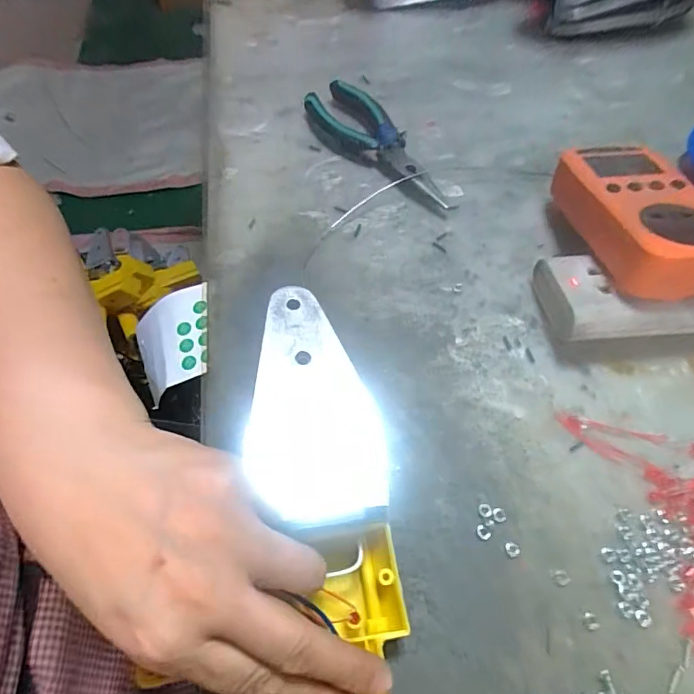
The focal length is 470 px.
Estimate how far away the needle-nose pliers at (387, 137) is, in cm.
37.7
